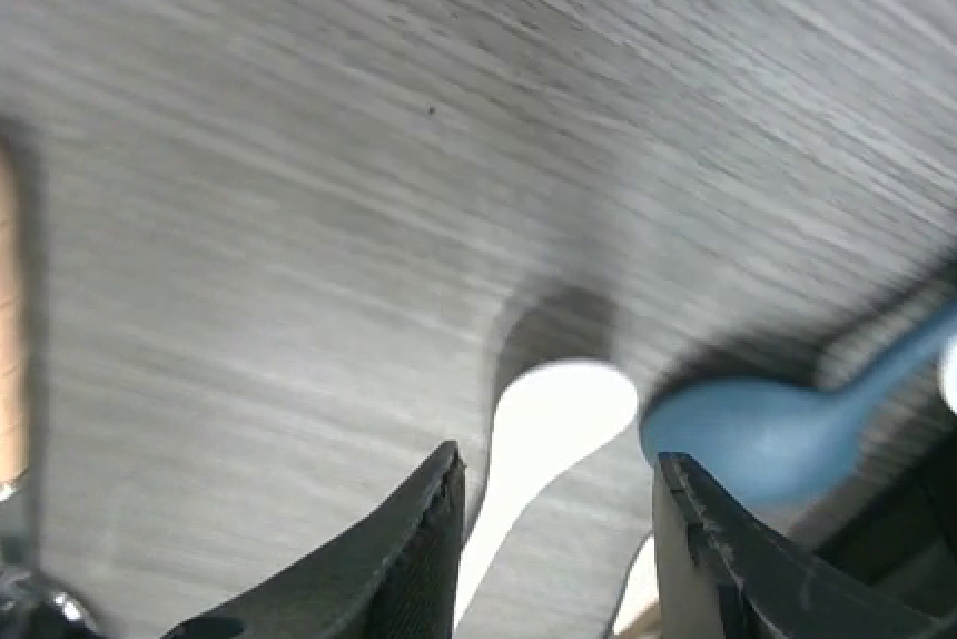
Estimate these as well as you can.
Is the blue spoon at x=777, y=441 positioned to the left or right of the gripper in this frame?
Right

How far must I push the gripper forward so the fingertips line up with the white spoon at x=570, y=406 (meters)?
0.020 m

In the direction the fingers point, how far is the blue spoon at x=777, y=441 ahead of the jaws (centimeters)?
1.4 cm

